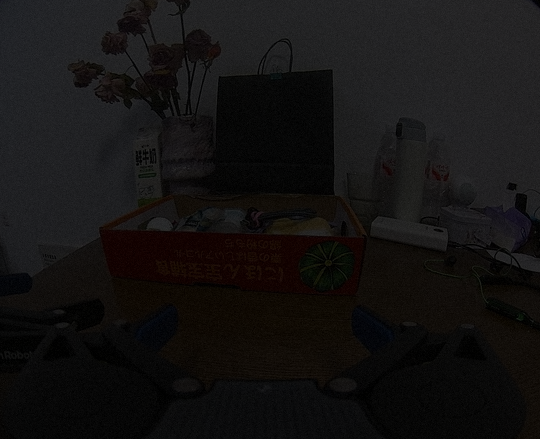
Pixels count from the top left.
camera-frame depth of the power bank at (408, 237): 0.426 m
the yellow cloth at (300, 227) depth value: 0.349 m
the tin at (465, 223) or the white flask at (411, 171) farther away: The white flask
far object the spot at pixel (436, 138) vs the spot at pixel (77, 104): The spot at pixel (77, 104)
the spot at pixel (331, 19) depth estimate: 0.528 m
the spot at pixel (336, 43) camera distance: 0.546 m
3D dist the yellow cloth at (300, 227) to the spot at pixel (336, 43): 0.511 m
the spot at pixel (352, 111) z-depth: 0.590 m
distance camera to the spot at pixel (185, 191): 0.593 m
